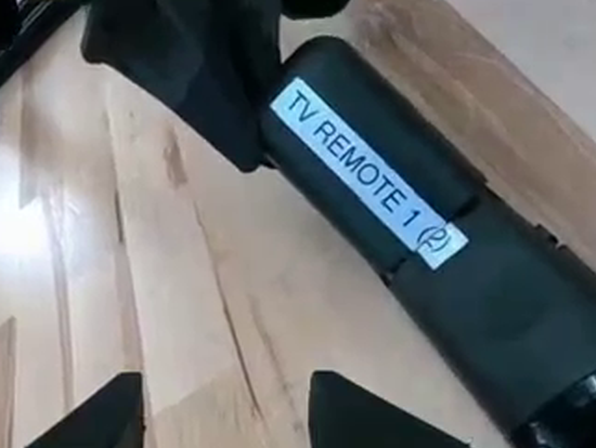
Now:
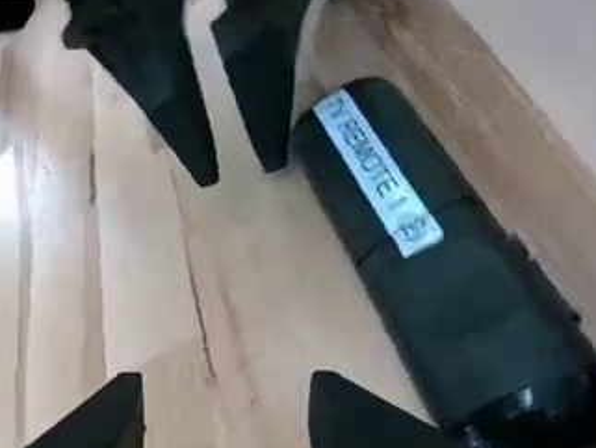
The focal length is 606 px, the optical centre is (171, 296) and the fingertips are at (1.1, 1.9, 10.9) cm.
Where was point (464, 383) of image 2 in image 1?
[521, 381]
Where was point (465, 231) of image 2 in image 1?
[487, 231]
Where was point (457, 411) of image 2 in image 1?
[523, 409]
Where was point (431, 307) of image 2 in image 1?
[468, 311]
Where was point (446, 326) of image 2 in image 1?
[487, 327]
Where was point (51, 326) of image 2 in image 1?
[93, 367]
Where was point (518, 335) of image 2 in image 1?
[564, 325]
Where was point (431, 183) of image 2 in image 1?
[439, 186]
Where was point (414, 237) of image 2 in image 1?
[439, 247]
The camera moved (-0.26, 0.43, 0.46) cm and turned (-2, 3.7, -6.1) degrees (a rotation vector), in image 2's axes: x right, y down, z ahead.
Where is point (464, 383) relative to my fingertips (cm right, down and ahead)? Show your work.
In image 1: (521, 381)
Lens distortion: small
Corrected for the turn = (521, 381) rotated by (2, -3.7, 6.1) degrees = (460, 390)
Shift in y = 390 - 383 = 7 px, too small to triangulate
Depth by eye ≈ 13.7 cm
Right of the camera = (x - centre x) * depth / focal length = (464 - 171) * 13.7 / 606 = 6.6 cm
Down from the camera = (y - centre y) * depth / focal length = (383 - 296) * 13.7 / 606 = 2.0 cm
Offset = (right, down, depth) - fingertips = (6.6, 2.0, 13.7) - (1.1, 1.9, 10.9) = (5.5, 0.1, 2.8) cm
Is that point where the fingertips would close? no
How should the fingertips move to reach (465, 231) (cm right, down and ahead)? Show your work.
In image 1: (487, 231)
Lens distortion: small
Corrected for the turn = (487, 231) rotated by (2, -3.7, 6.1) degrees = (446, 243)
Shift in x = 446 - 465 = -19 px
Pixels from centre = 446 - 171 = 275 px
Depth = (focal length * move right - pixels from centre * move ahead) / shift = (606 * (-0.26) - 275 * 0.46) / (-19) = (-157.56 - 126.5) / (-19) = -284.06 / (-19) = 15.0 cm
Right of the camera = (x - centre x) * depth / focal length = (465 - 171) * 15.0 / 606 = 7.3 cm
Down from the camera = (y - centre y) * depth / focal length = (231 - 296) * 15.0 / 606 = -1.6 cm
Offset = (right, down, depth) - fingertips = (7.3, -1.6, 15.0) - (1.1, 1.9, 10.9) = (6.2, -3.5, 4.1) cm
Is that point where the fingertips would close? no
